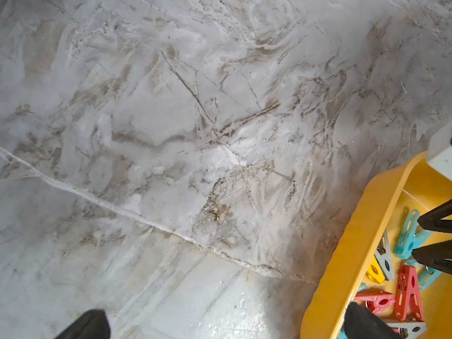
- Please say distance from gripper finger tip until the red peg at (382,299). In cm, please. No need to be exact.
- Roughly 24 centimetres.
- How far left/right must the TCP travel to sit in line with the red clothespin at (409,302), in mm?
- 207 millimetres to the right.
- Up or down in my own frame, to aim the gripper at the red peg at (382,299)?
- Down.
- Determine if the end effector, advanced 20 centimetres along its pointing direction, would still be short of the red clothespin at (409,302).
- No.
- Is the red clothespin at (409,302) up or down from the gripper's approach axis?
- Down.
